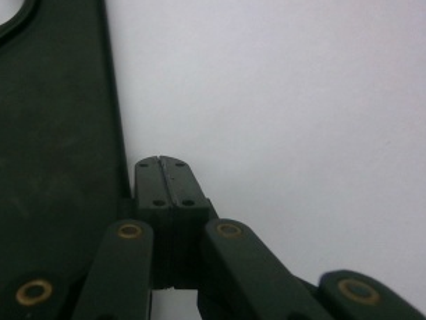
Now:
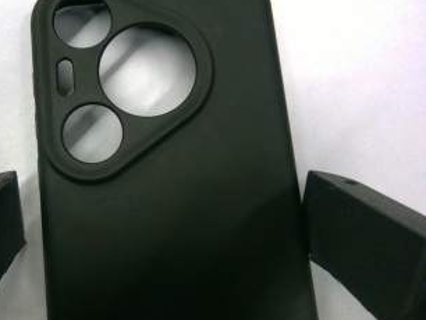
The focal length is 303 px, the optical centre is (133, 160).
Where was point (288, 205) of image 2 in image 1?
[109, 120]
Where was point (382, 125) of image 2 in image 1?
[202, 64]
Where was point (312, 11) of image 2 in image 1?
out of view
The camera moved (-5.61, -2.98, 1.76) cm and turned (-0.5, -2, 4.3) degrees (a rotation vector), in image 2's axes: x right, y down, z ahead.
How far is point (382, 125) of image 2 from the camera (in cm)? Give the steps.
Match in image 1: (202, 64)
Lens distortion: small
Corrected for the turn = (202, 64) rotated by (0.5, 2, -4.3) degrees = (206, 55)
Shift in x = 206 - 382 = -176 px
Pixels from centre = 206 - 133 = 73 px
Depth = (focal length * move right - pixels from centre * move ahead) / shift = (303 * (-5.61) - 73 * 1.76) / (-176) = (-1699.83 - 128.48) / (-176) = -1828.31 / (-176) = 10.4 cm
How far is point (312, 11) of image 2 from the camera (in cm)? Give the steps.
Match in image 1: out of view, so can't triangulate
Estimated depth: about 10.7 cm
